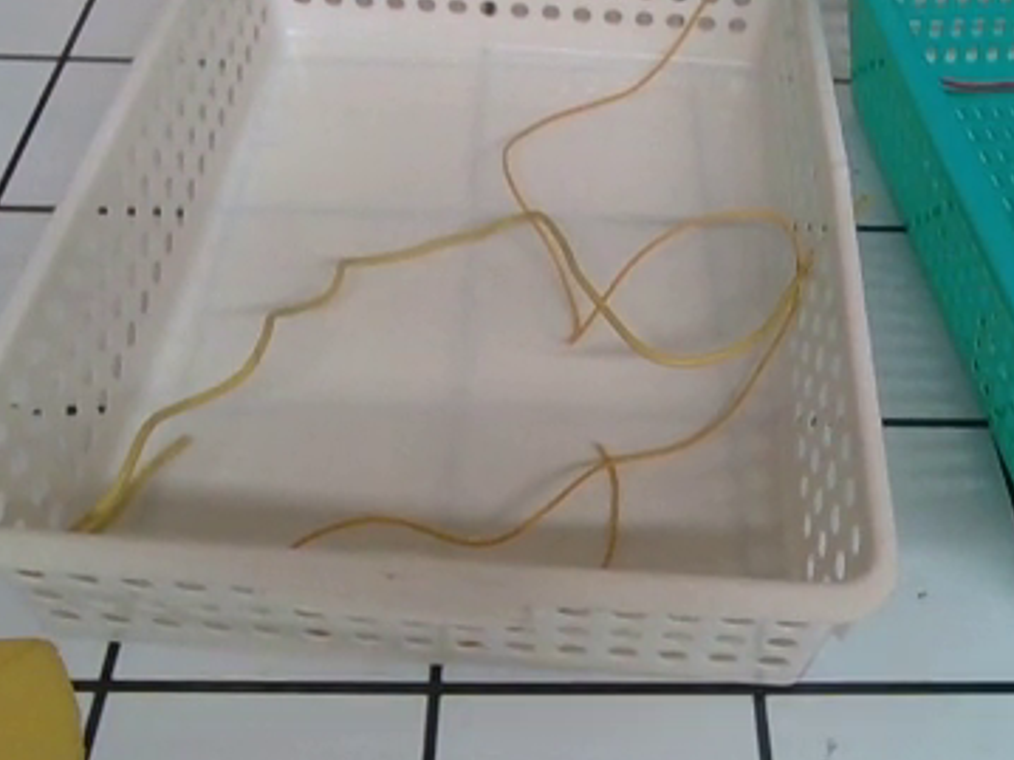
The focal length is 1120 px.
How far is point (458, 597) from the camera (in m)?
0.281
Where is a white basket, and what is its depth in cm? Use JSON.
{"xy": [354, 43], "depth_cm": 53.7}
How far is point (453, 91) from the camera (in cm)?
51.9
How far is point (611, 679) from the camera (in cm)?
34.4
